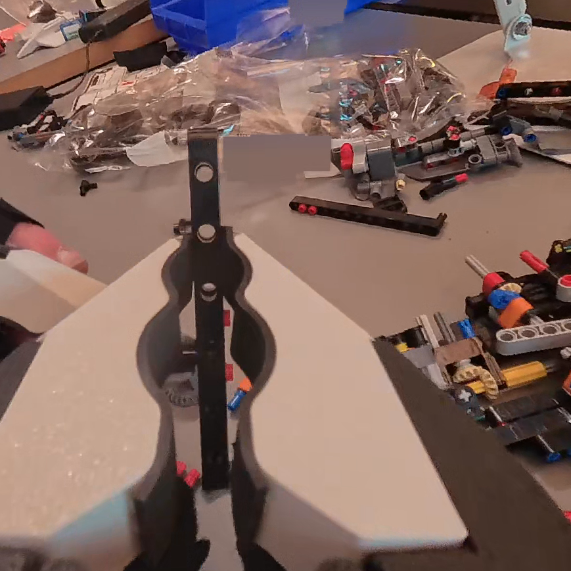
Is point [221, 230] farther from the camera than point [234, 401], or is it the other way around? point [234, 401]
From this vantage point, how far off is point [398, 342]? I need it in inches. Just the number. 9.1
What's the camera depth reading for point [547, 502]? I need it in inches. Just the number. 2.9
